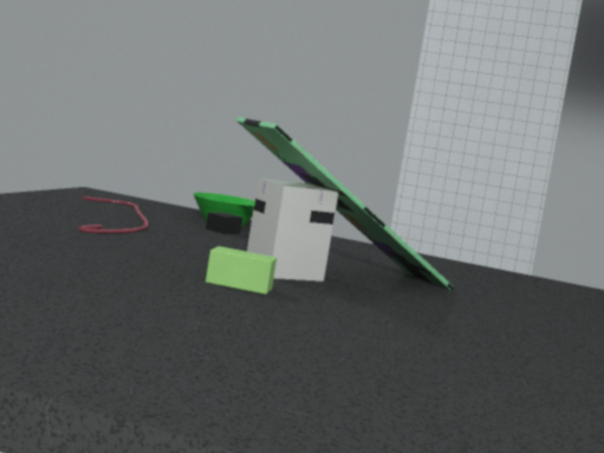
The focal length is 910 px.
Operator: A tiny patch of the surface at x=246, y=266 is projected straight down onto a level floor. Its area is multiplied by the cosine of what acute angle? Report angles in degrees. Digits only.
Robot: 90
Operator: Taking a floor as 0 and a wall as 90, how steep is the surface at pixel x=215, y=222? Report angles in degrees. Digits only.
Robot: 90
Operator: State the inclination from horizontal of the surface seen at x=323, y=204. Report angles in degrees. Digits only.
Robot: 90
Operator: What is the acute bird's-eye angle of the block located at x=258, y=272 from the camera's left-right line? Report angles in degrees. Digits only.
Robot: 9
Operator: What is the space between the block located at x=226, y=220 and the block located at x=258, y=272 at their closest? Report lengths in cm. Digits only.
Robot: 25.0
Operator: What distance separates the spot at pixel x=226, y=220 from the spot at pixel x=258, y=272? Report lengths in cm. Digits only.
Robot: 28.4
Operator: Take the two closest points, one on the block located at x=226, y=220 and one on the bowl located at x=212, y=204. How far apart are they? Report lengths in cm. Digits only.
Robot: 1.7
